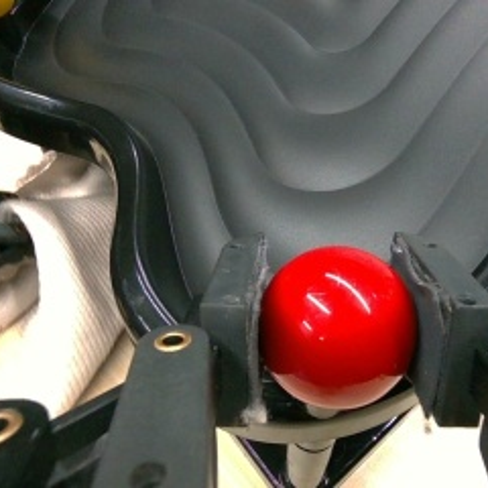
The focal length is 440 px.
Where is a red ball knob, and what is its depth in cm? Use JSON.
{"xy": [336, 324], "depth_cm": 7.6}
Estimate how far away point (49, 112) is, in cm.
17.9
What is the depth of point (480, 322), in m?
0.069
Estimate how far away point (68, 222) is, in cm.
21.8
